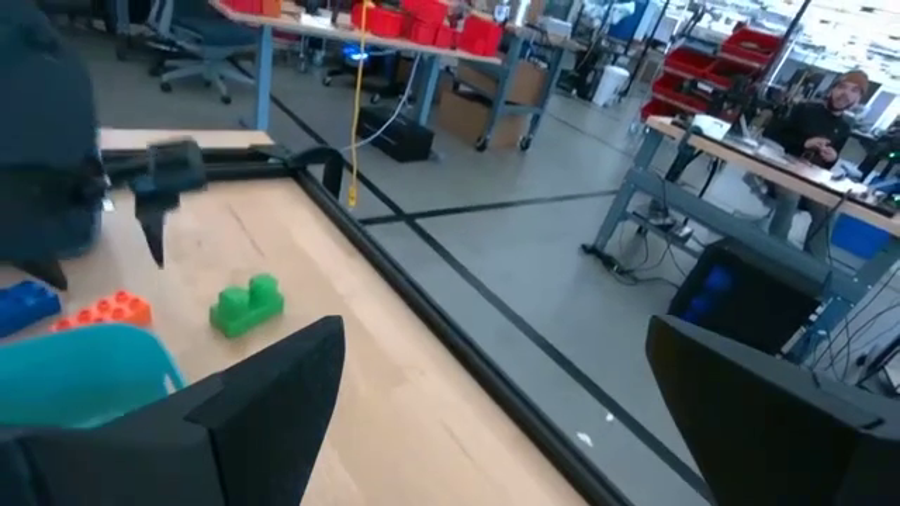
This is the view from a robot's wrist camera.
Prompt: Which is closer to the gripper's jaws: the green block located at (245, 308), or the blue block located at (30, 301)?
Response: the green block

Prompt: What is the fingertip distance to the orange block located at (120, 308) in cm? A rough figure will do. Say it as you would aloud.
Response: forty-one centimetres

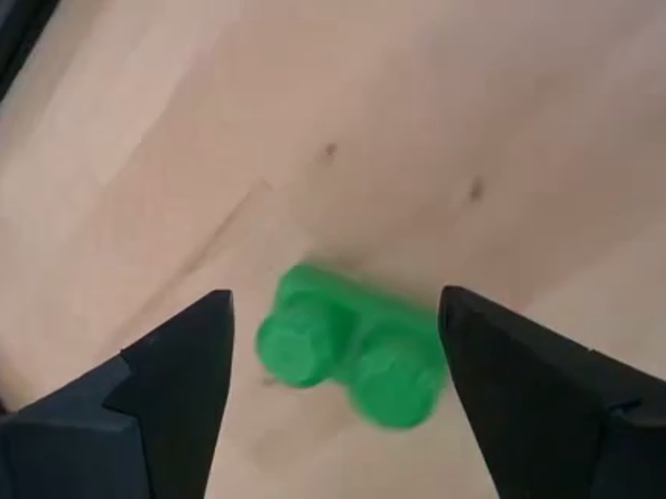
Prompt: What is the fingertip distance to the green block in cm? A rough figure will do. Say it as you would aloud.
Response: five centimetres

